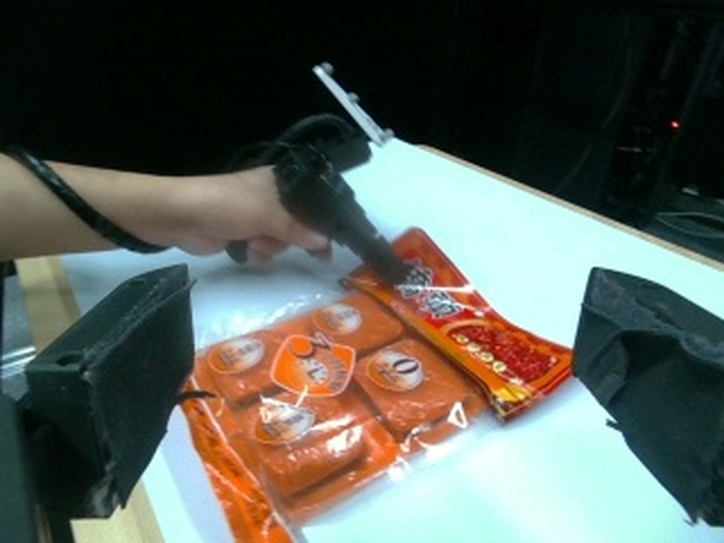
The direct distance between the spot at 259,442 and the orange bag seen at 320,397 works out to 2 in.
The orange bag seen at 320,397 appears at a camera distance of 13 in.
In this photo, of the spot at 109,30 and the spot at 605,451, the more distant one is the spot at 109,30.
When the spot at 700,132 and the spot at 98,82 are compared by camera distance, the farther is the spot at 700,132.
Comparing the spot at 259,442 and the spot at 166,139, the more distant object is the spot at 166,139.
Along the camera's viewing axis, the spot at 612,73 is 56 in out.
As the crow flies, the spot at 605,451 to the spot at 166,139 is 48 in.
